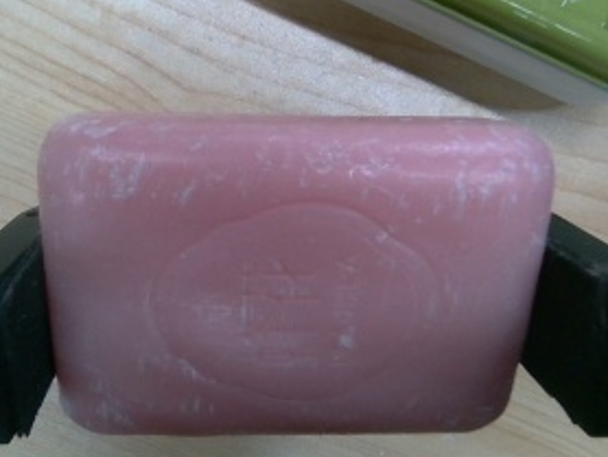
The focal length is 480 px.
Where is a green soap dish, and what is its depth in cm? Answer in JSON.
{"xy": [525, 7], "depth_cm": 9.7}
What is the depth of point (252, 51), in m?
0.136
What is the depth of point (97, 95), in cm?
13.6
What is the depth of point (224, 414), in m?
0.076
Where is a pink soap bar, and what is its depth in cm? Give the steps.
Position in the image: (294, 256)
Edges: (47, 272), (535, 279)
Apparent size = sqrt((535 - 47)**2 + (279 - 272)**2) = 488 px
Physical size ~ 7.5 cm
Depth = focal length * physical size / apparent size = 480 * 7.5 / 488 = 7.4 cm
